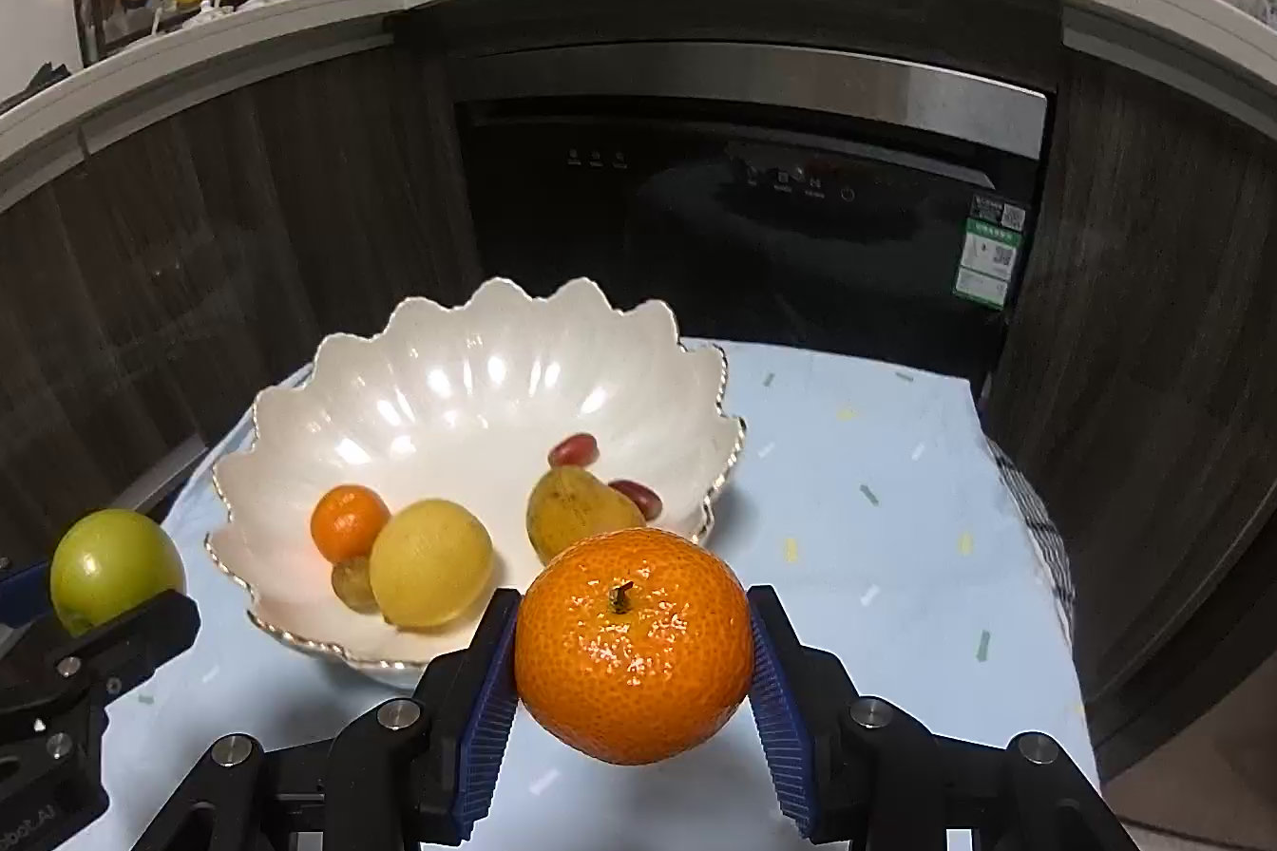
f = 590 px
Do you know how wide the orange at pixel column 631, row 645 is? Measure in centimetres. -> 4 cm
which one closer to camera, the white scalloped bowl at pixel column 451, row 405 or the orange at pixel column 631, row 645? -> The orange
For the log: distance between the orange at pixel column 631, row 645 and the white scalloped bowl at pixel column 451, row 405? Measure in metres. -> 0.32 m
